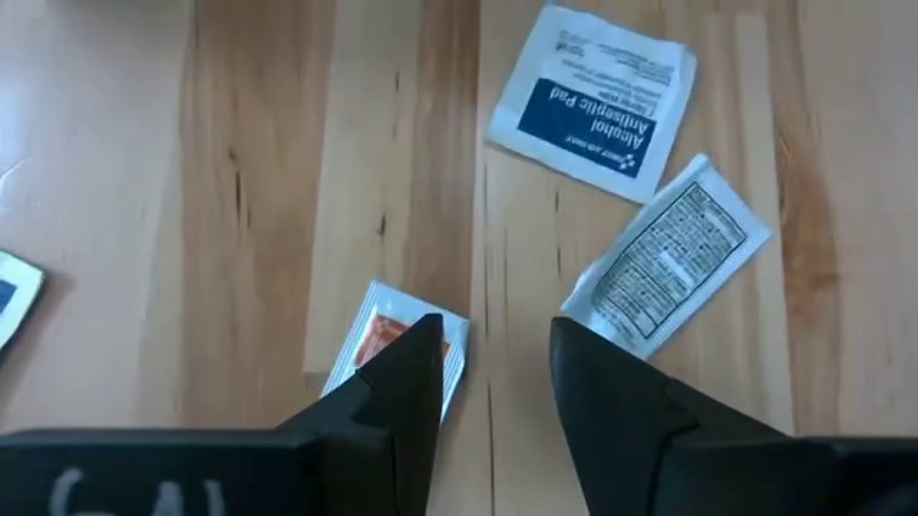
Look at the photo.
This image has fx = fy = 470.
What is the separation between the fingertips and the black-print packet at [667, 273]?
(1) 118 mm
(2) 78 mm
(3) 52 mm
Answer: (3) 52 mm
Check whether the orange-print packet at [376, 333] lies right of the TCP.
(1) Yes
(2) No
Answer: (2) No
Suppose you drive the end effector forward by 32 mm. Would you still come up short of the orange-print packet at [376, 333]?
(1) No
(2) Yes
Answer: (1) No
